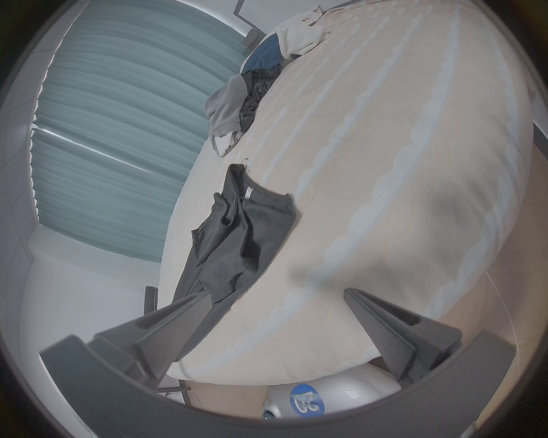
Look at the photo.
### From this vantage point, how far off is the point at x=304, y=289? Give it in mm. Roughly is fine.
115

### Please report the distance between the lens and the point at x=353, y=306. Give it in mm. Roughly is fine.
76

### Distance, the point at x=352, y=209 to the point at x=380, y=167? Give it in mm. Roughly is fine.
40

